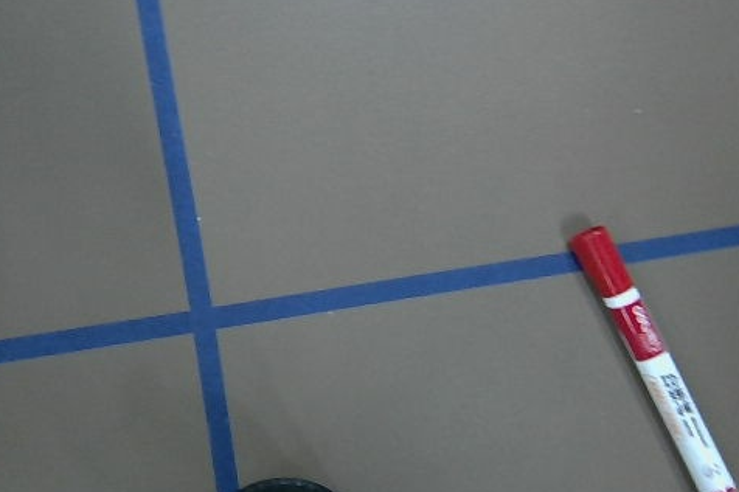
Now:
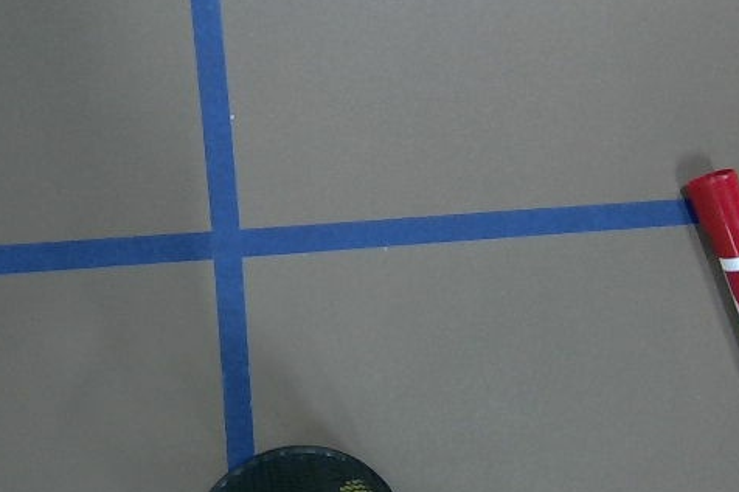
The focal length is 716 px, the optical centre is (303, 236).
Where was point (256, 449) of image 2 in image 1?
[240, 484]
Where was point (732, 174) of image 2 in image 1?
[602, 230]
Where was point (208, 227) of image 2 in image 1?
[187, 307]
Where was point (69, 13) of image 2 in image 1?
[66, 150]
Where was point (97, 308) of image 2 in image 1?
[103, 380]
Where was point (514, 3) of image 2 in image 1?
[416, 110]
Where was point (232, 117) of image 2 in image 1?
[199, 219]
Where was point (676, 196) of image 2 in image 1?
[562, 250]
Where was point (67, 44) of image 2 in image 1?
[66, 174]
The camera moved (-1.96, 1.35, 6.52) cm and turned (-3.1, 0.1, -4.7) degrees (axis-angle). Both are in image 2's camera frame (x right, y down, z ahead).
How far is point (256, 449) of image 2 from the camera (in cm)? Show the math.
Same point in image 1: (240, 484)
Lens distortion: small
Corrected for the turn = (240, 484) rotated by (3.1, -0.1, 4.7) degrees = (222, 436)
Disparity in x = 222 - 256 = -34 px
Pixels from centre = 222 - 303 = -81 px
Depth = (focal length * move right - pixels from centre * move ahead) / disparity = (716 * (-1.96) - (-81) * 6.52) / (-34) = (-1403.36 - (-528.12)) / (-34) = -875.24 / (-34) = 25.7 cm
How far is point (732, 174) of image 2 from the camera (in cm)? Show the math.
Same point in image 1: (602, 230)
Lens distortion: small
Corrected for the turn = (602, 230) rotated by (3.1, -0.1, 4.7) degrees = (602, 216)
Disparity in x = 602 - 732 = -130 px
Pixels from centre = 602 - 303 = 299 px
Depth = (focal length * move right - pixels from centre * move ahead) / disparity = (716 * (-1.96) - 299 * 6.52) / (-130) = (-1403.36 - 1949.48) / (-130) = -3352.84 / (-130) = 25.8 cm
